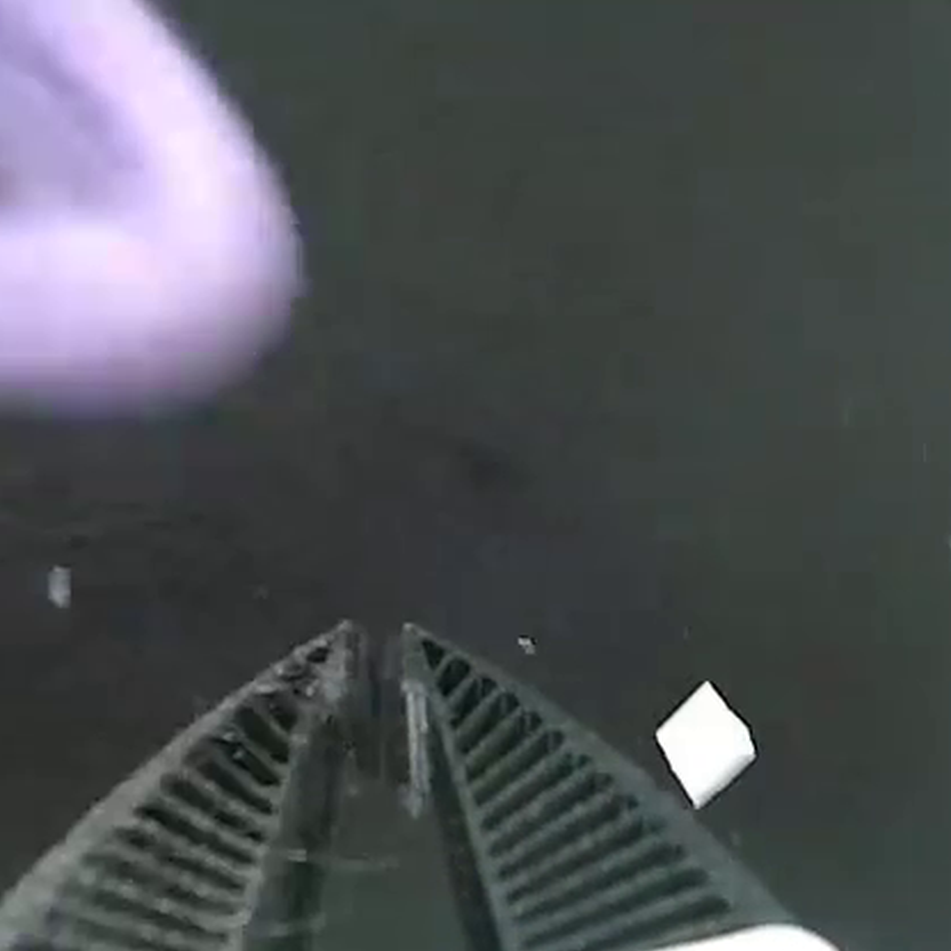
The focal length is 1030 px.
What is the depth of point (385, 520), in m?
0.268
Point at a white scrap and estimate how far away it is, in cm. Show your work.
Pixel: (702, 744)
Endpoints: (673, 711), (732, 780)
Size in the image = √((732 − 673)² + (780 − 711)²) = 91 px
Physical size ≈ 2.5 cm
Depth = focal length × physical size / size in the image = 1030 × 2.5 / 91 = 28.3 cm
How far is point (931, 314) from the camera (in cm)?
32.8
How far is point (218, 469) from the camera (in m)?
0.260
